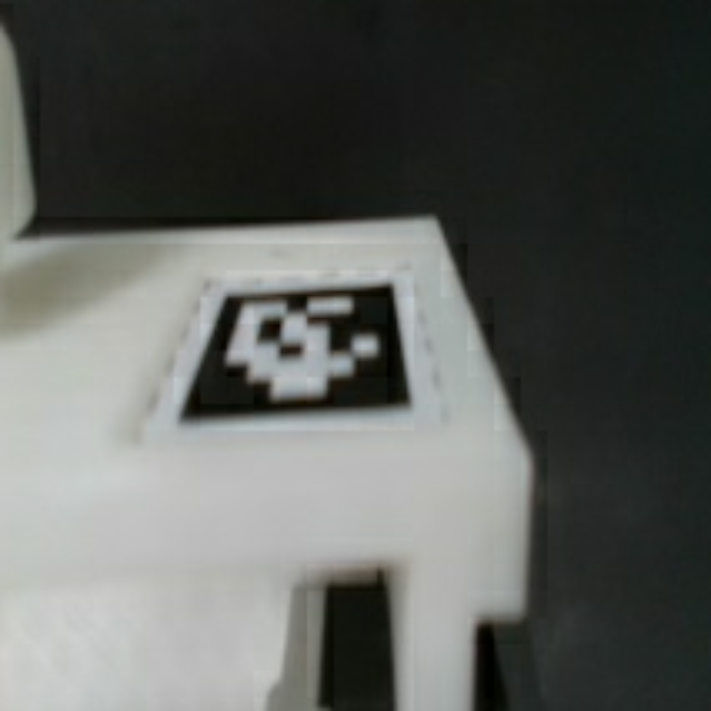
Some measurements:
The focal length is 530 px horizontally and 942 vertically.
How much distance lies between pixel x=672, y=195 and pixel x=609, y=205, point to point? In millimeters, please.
16 mm.
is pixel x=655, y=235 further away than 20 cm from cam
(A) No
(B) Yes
(A) No
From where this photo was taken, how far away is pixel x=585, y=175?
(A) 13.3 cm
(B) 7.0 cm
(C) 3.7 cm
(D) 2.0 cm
(A) 13.3 cm
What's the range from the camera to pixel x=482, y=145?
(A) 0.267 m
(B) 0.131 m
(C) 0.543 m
(B) 0.131 m
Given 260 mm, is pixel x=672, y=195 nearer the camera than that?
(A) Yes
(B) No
(A) Yes
